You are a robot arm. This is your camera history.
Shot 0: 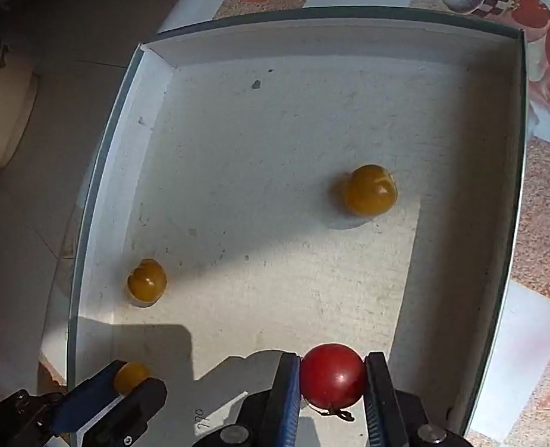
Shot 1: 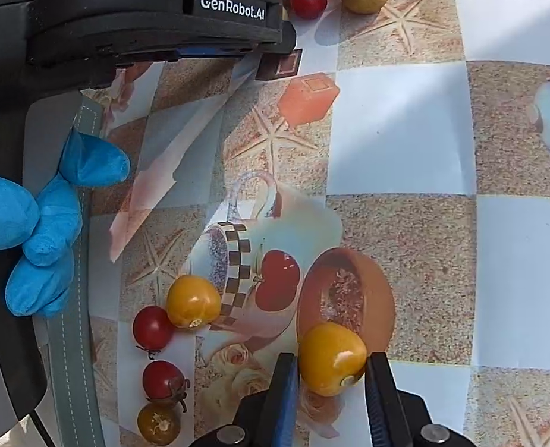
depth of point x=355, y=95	16.0 cm.
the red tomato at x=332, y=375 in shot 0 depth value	10.6 cm.
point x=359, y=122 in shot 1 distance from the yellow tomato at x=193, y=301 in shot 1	10.7 cm.
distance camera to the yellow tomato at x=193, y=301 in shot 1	15.3 cm.
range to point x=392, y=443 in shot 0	6.7 cm.
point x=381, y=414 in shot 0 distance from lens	7.8 cm.
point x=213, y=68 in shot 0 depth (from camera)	21.2 cm.
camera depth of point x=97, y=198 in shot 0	20.1 cm.
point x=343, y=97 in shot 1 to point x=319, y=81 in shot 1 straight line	1.8 cm.
